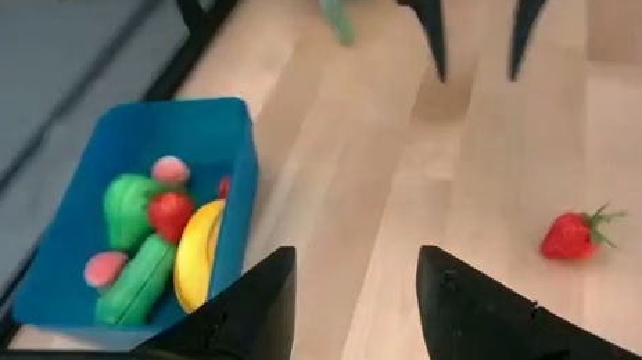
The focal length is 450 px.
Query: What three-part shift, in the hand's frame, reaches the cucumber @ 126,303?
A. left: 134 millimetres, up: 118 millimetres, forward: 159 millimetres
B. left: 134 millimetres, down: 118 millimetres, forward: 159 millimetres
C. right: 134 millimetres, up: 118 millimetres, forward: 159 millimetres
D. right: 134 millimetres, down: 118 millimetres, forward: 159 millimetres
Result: B. left: 134 millimetres, down: 118 millimetres, forward: 159 millimetres
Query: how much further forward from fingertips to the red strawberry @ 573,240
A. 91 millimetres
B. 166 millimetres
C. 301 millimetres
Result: B. 166 millimetres
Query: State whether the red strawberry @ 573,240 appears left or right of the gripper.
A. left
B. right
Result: B. right
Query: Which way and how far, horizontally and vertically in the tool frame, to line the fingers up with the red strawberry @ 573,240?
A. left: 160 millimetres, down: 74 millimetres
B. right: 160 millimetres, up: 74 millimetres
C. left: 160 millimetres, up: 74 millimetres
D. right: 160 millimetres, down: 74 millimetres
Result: D. right: 160 millimetres, down: 74 millimetres
